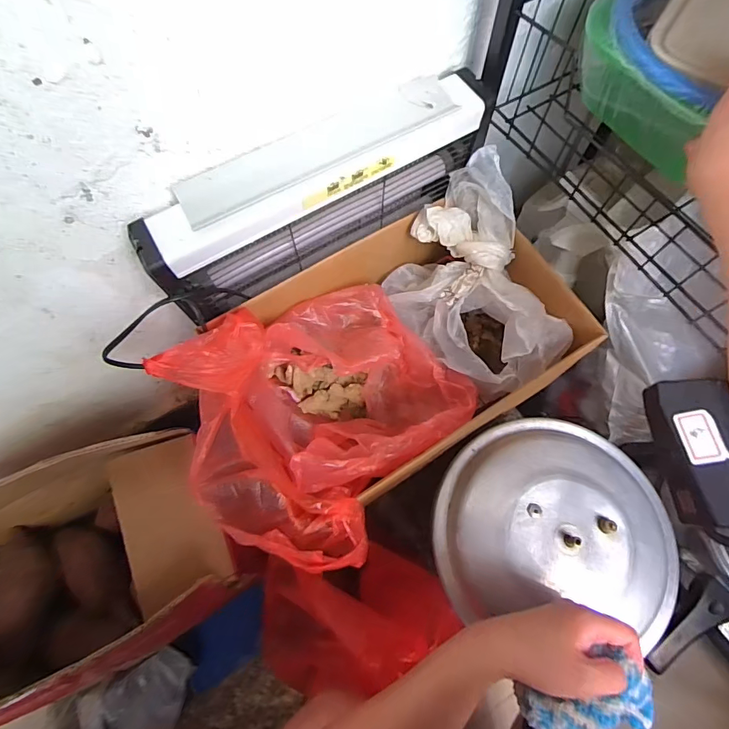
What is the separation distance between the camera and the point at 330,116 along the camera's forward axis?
1.234 feet

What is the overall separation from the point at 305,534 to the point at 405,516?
0.418 meters

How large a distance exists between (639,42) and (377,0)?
0.220 meters

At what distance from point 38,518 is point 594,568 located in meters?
0.646

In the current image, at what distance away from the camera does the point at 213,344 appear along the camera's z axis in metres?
0.380

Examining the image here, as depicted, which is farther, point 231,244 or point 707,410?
point 231,244

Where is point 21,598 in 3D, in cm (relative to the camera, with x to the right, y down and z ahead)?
(-40.0, 27.3, 49.1)

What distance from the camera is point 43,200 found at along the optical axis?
308 mm

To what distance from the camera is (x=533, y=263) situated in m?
0.461

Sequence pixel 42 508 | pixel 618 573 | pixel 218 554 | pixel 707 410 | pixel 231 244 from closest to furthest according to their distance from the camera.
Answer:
pixel 707 410, pixel 231 244, pixel 618 573, pixel 218 554, pixel 42 508

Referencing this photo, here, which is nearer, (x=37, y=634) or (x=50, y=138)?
(x=50, y=138)

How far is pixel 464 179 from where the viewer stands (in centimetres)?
45.7

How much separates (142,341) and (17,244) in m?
0.169

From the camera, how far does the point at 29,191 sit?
0.978ft

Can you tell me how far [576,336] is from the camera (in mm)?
440

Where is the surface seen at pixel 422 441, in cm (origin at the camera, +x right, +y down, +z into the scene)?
(5.5, 7.3, 40.5)

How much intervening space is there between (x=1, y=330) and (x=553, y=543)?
0.552 metres

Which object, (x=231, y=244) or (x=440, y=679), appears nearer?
(x=440, y=679)

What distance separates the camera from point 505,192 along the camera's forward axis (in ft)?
1.441

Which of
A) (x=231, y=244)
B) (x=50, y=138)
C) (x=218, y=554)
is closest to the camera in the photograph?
(x=50, y=138)

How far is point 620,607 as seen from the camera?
0.397 meters

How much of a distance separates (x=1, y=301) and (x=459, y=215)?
438mm

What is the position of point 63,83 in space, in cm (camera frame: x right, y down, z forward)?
(-18.5, -17.4, 25.7)
